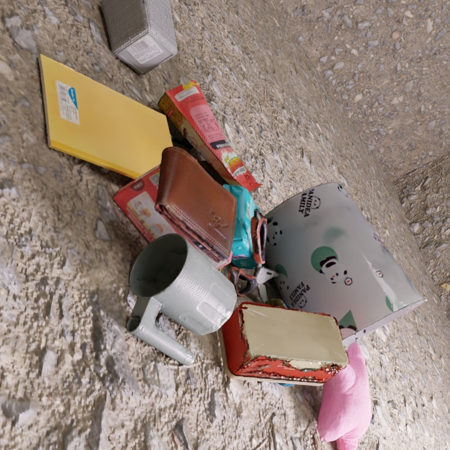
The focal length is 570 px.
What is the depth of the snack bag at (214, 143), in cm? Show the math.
Edge pixels: (183, 84), (250, 192)
Real span parallel to the image plane ≈ 20.8 cm
Span in the image = √((250 - 183)² + (192 - 84)²) = 127 px
Distance = focal length · real span / span in the image = 570 · 20.8 / 127 = 93.4 cm
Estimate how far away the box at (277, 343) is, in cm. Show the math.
Edge pixels: (220, 336), (347, 355)
Real span parallel to the image plane ≈ 17.3 cm
Span in the image = √((347 - 220)² + (355 - 336)²) = 128 px
Distance = focal length · real span / span in the image = 570 · 17.3 / 128 = 77.0 cm
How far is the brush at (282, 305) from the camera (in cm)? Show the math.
Edge pixels: (275, 297), (290, 386)
Real span parallel to the image plane ≈ 13.8 cm
Span in the image = √((290 - 275)² + (386 - 297)²) = 90 px
Distance = focal length · real span / span in the image = 570 · 13.8 / 90 = 87.4 cm
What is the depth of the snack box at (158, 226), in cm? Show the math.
Edge pixels: (146, 173), (219, 268)
Real span parallel to the image plane ≈ 15.1 cm
Span in the image = √((219 - 146)² + (268 - 173)²) = 120 px
Distance = focal length · real span / span in the image = 570 · 15.1 / 120 = 71.7 cm
